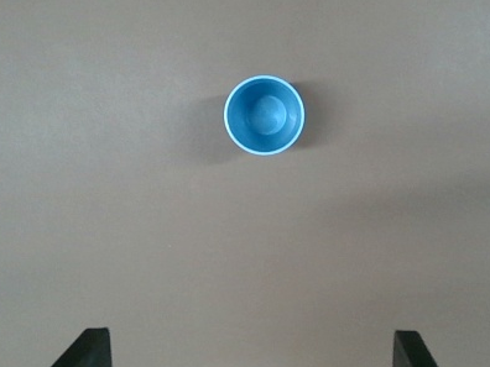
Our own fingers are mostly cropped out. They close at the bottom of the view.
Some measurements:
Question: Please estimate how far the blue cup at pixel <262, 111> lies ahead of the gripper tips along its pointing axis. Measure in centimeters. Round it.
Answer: Approx. 37 cm.

